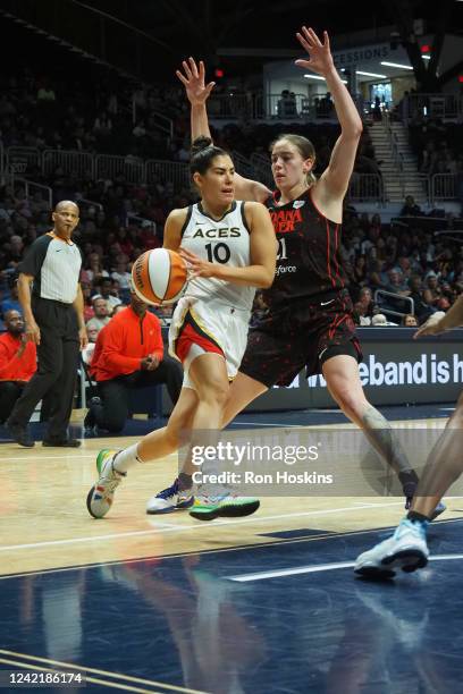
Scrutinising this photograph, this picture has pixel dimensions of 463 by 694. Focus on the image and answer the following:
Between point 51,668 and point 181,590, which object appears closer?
point 51,668

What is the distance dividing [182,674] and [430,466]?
166 cm

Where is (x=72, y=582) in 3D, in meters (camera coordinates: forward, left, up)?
(4.62, 0.61, -0.91)

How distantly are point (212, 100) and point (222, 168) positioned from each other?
29087 mm

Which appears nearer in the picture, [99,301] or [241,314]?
[241,314]

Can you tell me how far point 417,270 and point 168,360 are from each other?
13.4 metres

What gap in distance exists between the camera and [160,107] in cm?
3212

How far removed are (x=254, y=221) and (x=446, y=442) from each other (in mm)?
1783

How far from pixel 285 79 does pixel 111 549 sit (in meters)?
37.6

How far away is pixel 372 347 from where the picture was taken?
15438 millimetres

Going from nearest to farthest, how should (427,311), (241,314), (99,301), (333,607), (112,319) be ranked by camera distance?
(333,607) → (241,314) → (112,319) → (99,301) → (427,311)

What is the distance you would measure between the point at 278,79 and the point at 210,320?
36396mm

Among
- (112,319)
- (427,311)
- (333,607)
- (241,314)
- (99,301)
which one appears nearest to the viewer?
(333,607)

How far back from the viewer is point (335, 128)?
110ft

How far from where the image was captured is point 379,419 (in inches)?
230

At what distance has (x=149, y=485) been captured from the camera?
7855 millimetres

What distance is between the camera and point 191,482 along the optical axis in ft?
20.8

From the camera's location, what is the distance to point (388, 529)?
19.6ft

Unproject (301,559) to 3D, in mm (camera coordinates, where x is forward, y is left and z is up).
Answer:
(5145, -299, -912)

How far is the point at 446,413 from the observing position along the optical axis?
14469mm

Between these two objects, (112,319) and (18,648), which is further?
(112,319)

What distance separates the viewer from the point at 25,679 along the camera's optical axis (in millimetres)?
3232

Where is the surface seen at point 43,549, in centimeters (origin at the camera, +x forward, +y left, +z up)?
(539, 84, -91)
